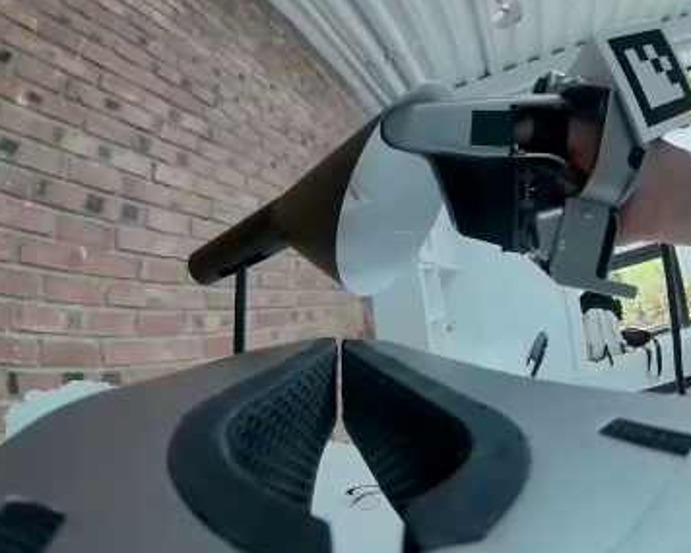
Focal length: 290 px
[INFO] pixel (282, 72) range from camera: 107 cm
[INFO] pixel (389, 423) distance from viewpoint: 9 cm
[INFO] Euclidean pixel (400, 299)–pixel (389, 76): 148 cm
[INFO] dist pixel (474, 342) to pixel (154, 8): 264 cm
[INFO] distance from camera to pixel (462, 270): 230 cm
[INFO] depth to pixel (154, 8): 53 cm
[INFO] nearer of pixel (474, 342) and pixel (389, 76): Pixel (389, 76)
